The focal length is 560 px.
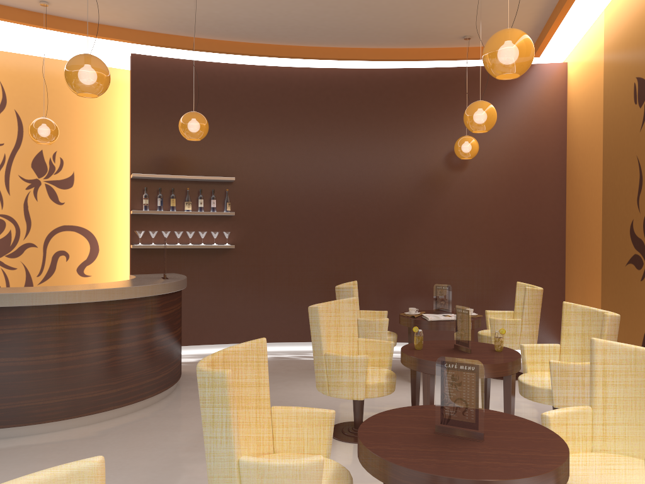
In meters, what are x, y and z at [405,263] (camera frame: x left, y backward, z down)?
(-1.12, -7.54, 0.28)

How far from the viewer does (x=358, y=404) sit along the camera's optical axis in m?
4.32

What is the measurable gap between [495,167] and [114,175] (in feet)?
16.8

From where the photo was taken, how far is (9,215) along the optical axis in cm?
697

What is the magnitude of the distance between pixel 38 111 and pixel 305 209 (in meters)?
3.63

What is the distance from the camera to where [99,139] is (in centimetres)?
750

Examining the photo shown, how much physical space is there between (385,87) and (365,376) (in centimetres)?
469

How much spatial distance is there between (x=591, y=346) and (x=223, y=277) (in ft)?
17.2

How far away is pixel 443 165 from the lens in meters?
7.48

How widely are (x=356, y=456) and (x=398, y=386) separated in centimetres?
192

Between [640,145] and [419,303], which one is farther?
[419,303]

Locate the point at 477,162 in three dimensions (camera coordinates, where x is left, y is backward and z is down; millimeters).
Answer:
(-2064, -7424, -1051)

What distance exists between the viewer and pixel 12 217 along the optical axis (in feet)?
22.9

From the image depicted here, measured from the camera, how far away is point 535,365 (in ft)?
14.6

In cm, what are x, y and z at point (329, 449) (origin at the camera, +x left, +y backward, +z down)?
(-3, -272, 101)

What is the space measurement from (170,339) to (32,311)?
1363 mm

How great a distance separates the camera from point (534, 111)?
24.0 feet

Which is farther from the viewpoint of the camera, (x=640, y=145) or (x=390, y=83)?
(x=390, y=83)

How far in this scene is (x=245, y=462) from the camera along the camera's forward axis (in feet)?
7.02

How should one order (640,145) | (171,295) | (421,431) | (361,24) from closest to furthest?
(421,431) → (640,145) → (171,295) → (361,24)

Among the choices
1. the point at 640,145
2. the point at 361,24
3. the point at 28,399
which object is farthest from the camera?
the point at 361,24

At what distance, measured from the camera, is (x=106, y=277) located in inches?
298
